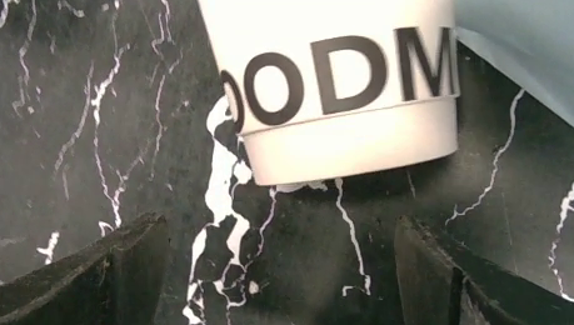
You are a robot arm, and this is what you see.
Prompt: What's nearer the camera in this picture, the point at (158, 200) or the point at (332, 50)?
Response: The point at (332, 50).

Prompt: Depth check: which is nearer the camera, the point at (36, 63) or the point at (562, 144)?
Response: The point at (562, 144).

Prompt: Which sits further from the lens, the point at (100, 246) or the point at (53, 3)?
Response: The point at (53, 3).

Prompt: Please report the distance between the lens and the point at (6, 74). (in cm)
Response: About 24.1 cm.

